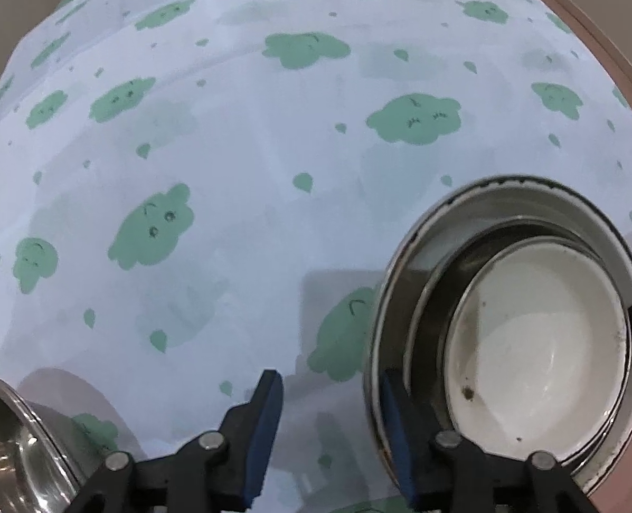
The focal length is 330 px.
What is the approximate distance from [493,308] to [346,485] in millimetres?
128

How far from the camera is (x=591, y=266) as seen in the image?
0.116 m

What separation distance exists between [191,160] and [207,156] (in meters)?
0.011

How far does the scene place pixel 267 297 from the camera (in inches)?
6.89

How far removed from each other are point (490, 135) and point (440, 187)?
0.219 feet

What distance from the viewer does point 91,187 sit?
0.197 meters

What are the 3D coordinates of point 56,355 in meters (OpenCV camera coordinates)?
(-0.190, 0.063, 0.169)

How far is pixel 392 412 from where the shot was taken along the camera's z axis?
8.9 cm

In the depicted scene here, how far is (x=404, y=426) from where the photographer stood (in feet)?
0.254

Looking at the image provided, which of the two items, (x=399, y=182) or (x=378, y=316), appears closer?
(x=378, y=316)

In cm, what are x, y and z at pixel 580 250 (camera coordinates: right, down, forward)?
(12.6, -0.7, 11.7)

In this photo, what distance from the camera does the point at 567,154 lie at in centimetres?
19.4

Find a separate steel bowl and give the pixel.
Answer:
(8, 459)

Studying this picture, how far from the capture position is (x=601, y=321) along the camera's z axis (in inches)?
4.62

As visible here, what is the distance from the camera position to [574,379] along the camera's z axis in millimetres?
126

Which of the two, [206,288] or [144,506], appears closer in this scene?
[144,506]

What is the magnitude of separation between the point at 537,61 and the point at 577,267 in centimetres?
23.9

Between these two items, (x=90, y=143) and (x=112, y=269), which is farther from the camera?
(x=90, y=143)
